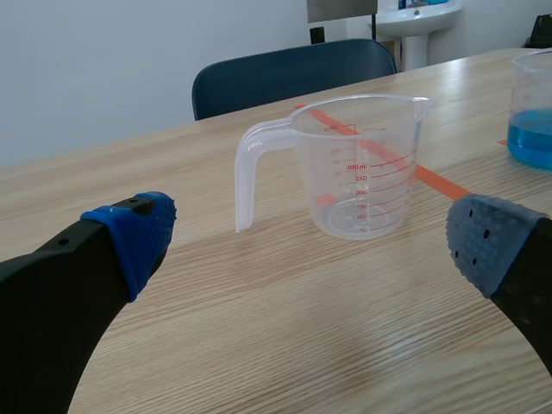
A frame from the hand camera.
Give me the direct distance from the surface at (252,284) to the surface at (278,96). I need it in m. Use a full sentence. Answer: The vector from the surface at (252,284) to the surface at (278,96) has a length of 0.570 m.
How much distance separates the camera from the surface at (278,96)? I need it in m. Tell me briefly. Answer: The surface at (278,96) sits 0.718 m from the camera.
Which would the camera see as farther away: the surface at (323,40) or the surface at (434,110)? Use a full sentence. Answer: When the surface at (323,40) and the surface at (434,110) are compared by camera distance, the farther is the surface at (323,40).
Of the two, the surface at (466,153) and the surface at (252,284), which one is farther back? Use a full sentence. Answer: Of the surface at (466,153) and the surface at (252,284), the more distant from the viewpoint is the surface at (466,153).
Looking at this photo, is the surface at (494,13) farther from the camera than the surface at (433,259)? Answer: yes
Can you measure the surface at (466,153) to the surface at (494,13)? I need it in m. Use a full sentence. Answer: Measured point to point, the surface at (466,153) and the surface at (494,13) are 2.499 m apart.
